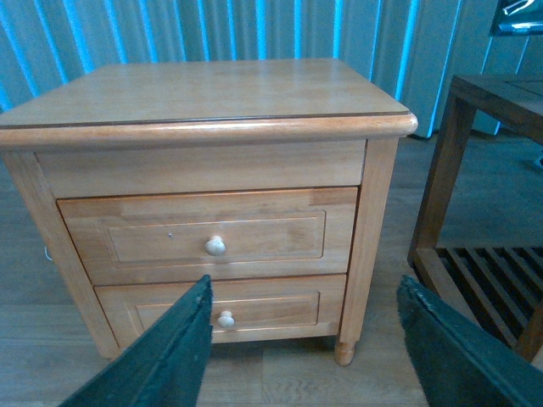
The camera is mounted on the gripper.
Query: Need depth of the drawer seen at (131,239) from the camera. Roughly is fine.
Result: The camera is 0.44 m from the drawer seen at (131,239).
